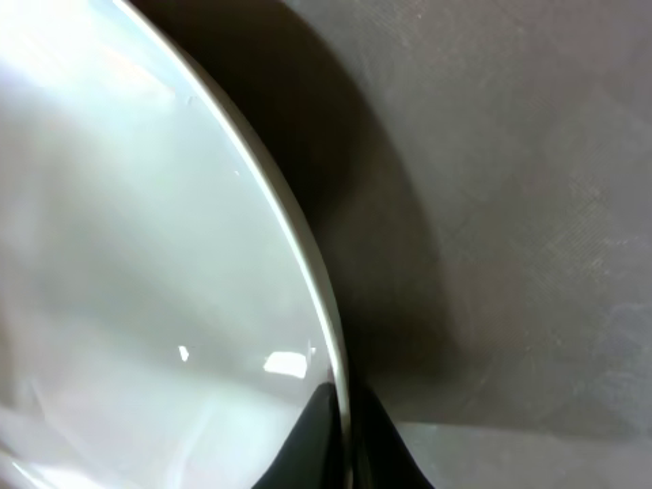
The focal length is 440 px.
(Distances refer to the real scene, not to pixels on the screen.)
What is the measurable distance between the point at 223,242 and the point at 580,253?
70 mm

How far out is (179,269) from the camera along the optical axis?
0.339ft

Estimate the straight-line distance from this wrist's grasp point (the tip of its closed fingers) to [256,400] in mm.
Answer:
25

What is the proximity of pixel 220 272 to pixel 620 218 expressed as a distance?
0.08 m

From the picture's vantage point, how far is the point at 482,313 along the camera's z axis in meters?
0.08

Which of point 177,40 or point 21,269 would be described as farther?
point 21,269

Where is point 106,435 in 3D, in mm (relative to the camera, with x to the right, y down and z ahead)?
(-65, 57, 134)

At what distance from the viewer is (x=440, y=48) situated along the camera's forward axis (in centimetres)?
7.3

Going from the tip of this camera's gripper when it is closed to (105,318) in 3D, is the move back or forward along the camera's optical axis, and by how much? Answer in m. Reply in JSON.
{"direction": "forward", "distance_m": 0.026}

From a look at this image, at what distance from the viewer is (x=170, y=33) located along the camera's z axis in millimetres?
90

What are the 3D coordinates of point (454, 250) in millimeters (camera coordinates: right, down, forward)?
(24, 1, 82)

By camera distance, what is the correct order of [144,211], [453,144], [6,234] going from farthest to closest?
[6,234] > [144,211] > [453,144]

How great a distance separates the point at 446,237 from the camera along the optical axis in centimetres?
8.2

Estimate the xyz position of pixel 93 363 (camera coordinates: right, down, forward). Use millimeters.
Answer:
(-66, 34, 128)

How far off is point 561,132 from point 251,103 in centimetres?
5.7

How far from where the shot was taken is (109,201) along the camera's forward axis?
0.346 feet

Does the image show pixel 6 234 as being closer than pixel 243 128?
No

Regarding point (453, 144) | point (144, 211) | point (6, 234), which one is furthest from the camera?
point (6, 234)

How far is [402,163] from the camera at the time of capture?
0.08 meters

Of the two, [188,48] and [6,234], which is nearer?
[188,48]

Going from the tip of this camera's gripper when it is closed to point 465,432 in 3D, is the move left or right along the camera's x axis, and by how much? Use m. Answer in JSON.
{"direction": "right", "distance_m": 0.026}

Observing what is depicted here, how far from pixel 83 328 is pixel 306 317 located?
0.07 metres

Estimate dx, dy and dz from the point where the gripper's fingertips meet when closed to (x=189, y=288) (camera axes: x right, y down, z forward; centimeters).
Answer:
(-3.6, -2.4, 0.9)

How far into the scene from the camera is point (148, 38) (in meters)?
0.09

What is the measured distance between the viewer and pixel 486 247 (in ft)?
0.26
